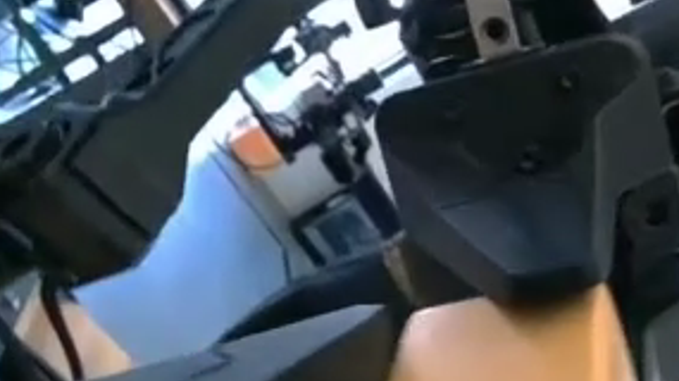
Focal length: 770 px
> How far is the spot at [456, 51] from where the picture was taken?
Around 7 in.
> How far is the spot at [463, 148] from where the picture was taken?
Around 6 in.
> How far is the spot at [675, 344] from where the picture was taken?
Around 7 in.
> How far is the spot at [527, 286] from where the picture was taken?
Around 5 in.
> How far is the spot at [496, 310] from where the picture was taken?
Around 5 in.
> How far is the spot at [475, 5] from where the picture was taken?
Around 7 in.
